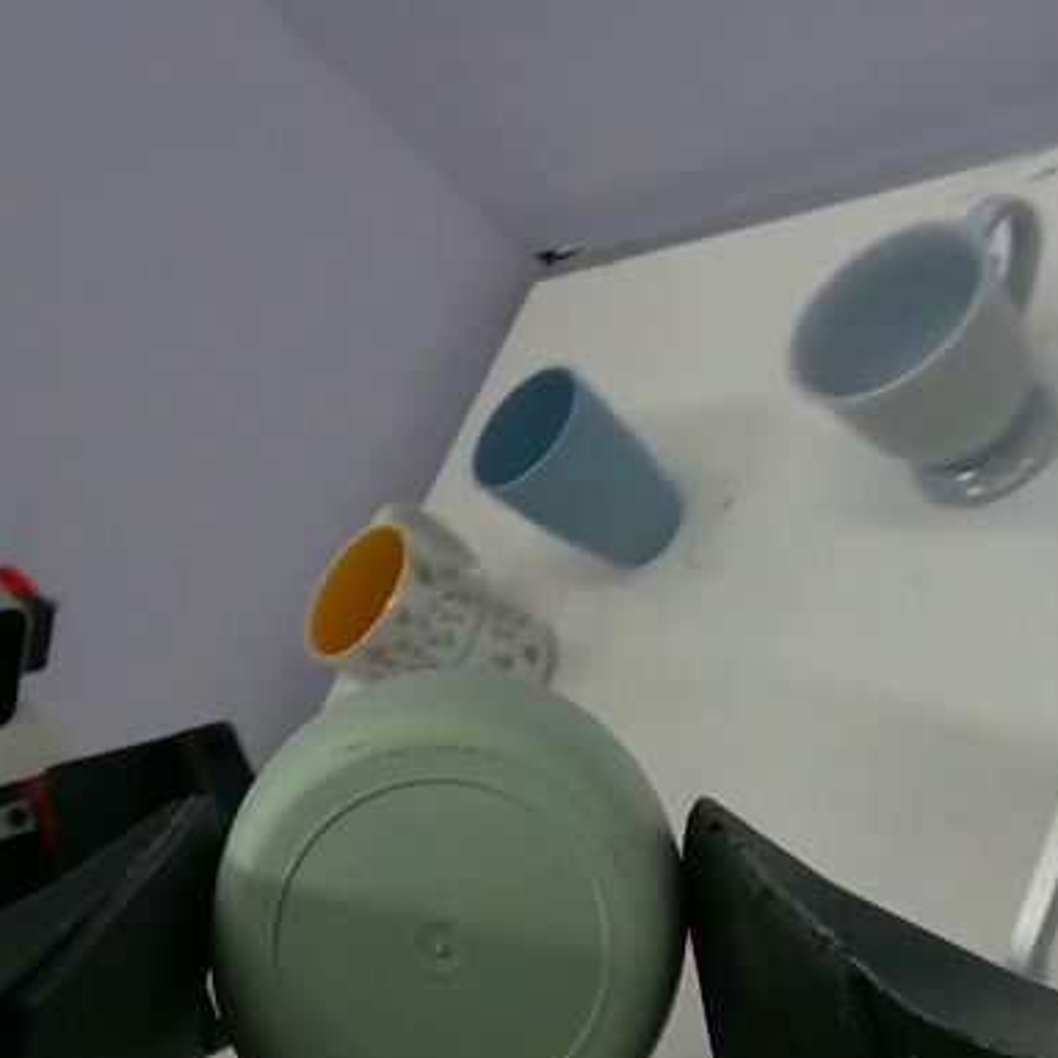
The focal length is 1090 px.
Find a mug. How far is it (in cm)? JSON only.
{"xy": [968, 424], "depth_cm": 42.7}
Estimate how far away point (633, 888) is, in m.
0.117
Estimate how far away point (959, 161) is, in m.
0.590
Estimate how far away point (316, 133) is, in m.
0.797
